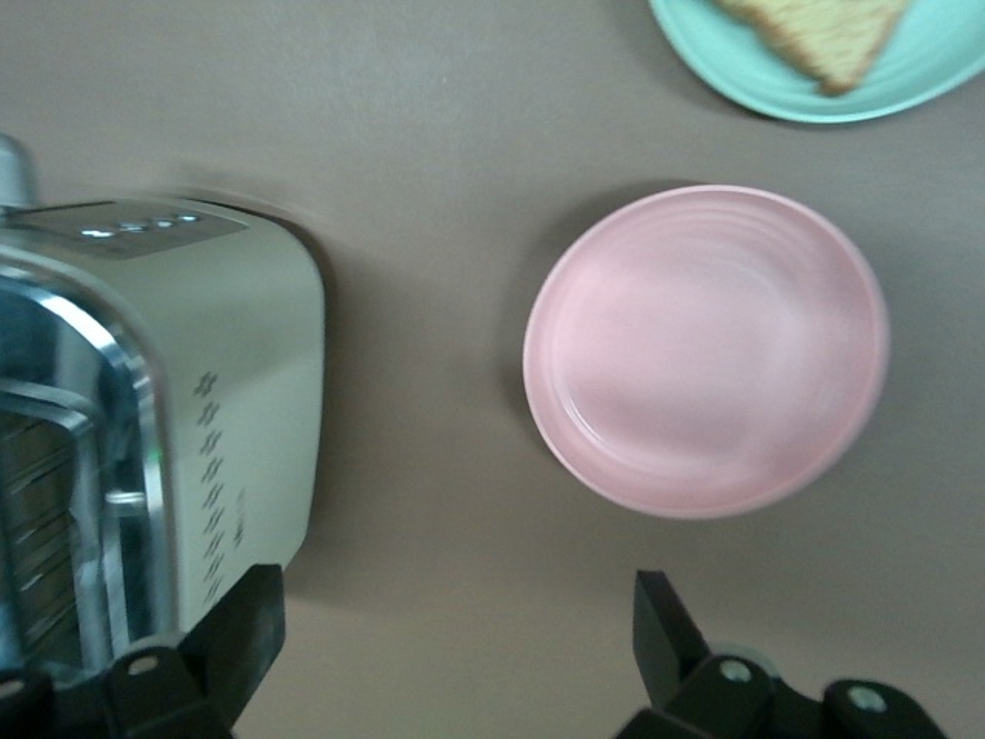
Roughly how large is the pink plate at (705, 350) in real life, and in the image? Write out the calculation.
Real size ≈ 20.7 cm
Edges: (525, 352), (887, 352)
Size in the image = 887 - 525 = 362 px
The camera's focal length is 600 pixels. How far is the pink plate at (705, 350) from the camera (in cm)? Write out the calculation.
Depth = focal length * real size / size in the image = 600 * 20.7 / 362 = 34.3 cm
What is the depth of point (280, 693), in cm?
49.8
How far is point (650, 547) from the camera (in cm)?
41.3
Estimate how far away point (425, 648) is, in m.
0.47
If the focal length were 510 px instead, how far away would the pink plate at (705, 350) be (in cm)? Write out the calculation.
Depth = focal length * real size / size in the image = 510 * 20.7 / 362 = 29.2 cm
